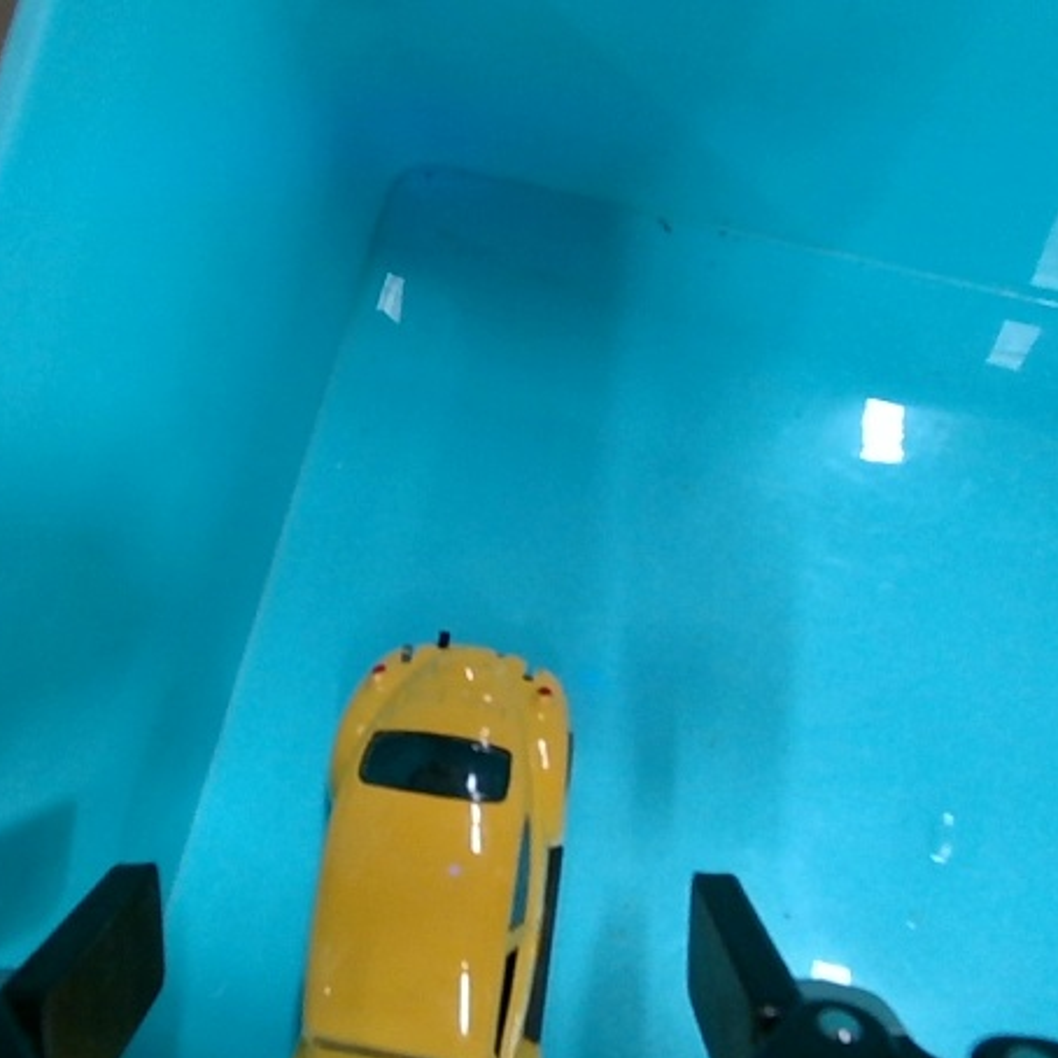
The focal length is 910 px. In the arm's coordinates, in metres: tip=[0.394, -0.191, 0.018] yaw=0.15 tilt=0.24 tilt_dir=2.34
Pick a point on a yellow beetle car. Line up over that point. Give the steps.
Yellow beetle car: pixel (432, 926)
Where the gripper would land: (433, 891)
Gap right in the picture ≈ 0.002 m
Gap up in the picture ≈ -0.003 m
Picture right, in the arm's axes = (cos(yaw), sin(yaw)) = (cos(0.15), sin(0.15)) = (0.989, 0.149)
Picture up, in the arm's axes = (-sin(yaw), cos(yaw)) = (-0.149, 0.989)
Move = gap right * picture right + gap up * picture up = 0.002 * (0.989, 0.149) + (-0.003) * (-0.149, 0.989) = (0.002, -0.003) m
Goal = tip + move = (0.394, -0.191) + (0.002, -0.003) = (0.396, -0.194) m
Length of the move = sqrt(0.002^2 + (-0.003)^2) = 0.004 m
Lined up before moving (within 0.02 m)? 0.004 < 0.02, so yes
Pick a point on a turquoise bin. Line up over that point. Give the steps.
Turquoise bin: pixel (737, 362)
Where the gripper would land: (433, 891)
Gap right in the picture ≈ 0.061 m
Gap up in the picture ≈ 0.103 m
Picture right, in the arm's axes = (cos(yaw), sin(yaw)) = (cos(0.15), sin(0.15)) = (0.989, 0.149)
Picture up, in the arm's axes = (-sin(yaw), cos(yaw)) = (-0.149, 0.989)
Move = gap right * picture right + gap up * picture up = 0.061 * (0.989, 0.149) + 0.103 * (-0.149, 0.989) = (0.045, 0.111) m
Goal = tip + move = (0.394, -0.191) + (0.045, 0.111) = (0.439, -0.080) m
Length of the move = sqrt(0.045^2 + 0.111^2) = 0.120 m
Lined up before moving (within 0.02 m)? 0.120 >= 0.02, so no
